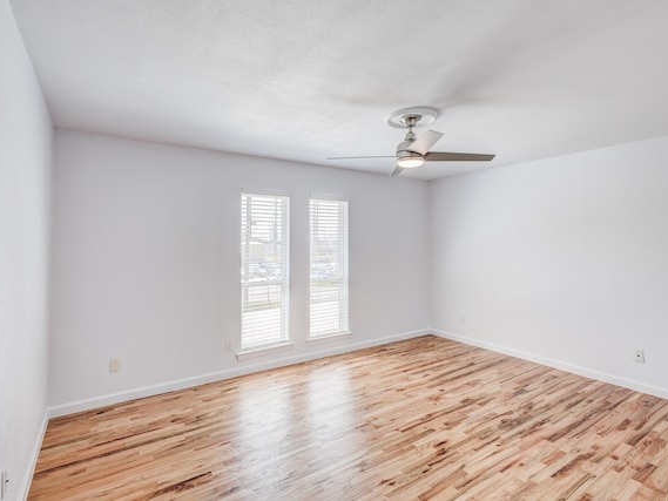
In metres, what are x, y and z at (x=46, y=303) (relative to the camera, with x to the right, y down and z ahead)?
(-2.25, 0.41, 2.80)

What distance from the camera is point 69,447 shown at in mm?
2563

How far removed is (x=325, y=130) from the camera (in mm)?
3098

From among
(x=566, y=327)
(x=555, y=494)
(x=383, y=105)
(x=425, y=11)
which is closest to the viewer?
(x=425, y=11)

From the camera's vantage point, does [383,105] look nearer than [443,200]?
Yes

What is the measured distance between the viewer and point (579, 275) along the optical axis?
3854 mm

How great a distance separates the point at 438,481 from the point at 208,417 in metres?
1.90

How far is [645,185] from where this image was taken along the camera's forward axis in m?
3.35

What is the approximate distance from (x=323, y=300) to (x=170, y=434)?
7.51ft

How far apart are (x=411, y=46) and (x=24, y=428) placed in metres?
3.03

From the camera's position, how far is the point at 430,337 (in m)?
5.42

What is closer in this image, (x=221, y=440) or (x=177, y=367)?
(x=221, y=440)

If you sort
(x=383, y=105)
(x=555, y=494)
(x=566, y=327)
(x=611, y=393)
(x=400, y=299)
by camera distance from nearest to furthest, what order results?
1. (x=555, y=494)
2. (x=383, y=105)
3. (x=611, y=393)
4. (x=566, y=327)
5. (x=400, y=299)

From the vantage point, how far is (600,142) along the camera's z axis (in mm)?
3417

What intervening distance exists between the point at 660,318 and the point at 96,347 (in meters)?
5.26

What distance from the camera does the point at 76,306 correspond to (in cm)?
313

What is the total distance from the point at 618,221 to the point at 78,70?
473cm

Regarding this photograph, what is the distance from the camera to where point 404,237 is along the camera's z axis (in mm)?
5314

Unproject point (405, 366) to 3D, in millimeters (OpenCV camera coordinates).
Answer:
(852, 1378, 4128)

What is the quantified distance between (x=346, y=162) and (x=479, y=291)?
102 inches

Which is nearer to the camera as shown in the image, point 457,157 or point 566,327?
point 457,157

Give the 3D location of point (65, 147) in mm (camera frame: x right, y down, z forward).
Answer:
(-2326, -895, 3090)

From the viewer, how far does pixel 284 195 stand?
4204 millimetres
